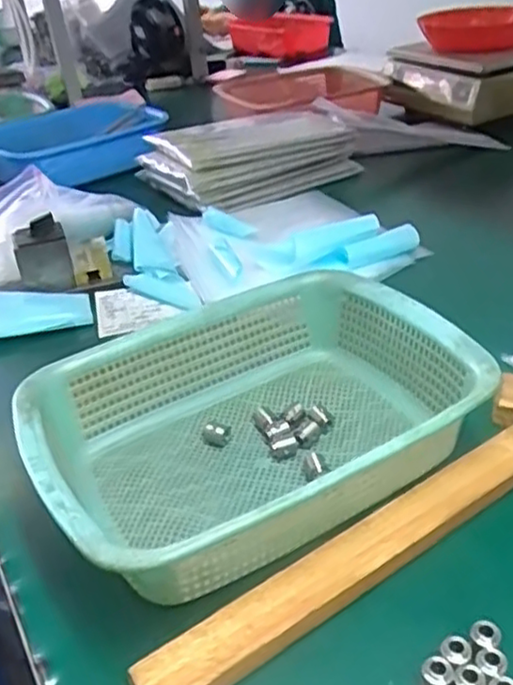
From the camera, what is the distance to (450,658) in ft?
1.15

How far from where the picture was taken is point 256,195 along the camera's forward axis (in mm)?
918

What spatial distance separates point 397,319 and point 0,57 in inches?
73.62

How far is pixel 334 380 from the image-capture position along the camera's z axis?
55.9cm

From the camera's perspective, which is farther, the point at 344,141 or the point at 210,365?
the point at 344,141

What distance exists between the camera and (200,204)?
0.89 metres

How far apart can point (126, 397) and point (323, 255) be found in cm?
29.1

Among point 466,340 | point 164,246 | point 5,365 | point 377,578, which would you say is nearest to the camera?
point 377,578

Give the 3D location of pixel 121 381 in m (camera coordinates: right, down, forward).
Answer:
(-0.102, 0.030, 0.521)

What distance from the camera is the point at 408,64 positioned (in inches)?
44.85

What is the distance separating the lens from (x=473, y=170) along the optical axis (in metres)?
1.09

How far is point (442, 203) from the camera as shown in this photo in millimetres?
1111

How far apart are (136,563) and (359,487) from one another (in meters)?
0.15

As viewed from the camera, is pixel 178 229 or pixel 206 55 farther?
pixel 206 55

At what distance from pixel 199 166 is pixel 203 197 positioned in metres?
0.04

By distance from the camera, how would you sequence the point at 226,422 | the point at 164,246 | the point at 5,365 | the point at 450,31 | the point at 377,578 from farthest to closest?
the point at 450,31 → the point at 164,246 → the point at 5,365 → the point at 226,422 → the point at 377,578

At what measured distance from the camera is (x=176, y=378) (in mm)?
546

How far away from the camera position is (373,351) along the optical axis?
0.56 m

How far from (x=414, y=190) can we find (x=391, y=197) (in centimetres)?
4.3

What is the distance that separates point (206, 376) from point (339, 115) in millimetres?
583

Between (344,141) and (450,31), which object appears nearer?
(344,141)

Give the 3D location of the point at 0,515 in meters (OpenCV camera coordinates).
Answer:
(-0.280, 0.189, 0.760)

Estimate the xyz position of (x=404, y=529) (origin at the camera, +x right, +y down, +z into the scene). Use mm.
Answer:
(91, 115, 420)
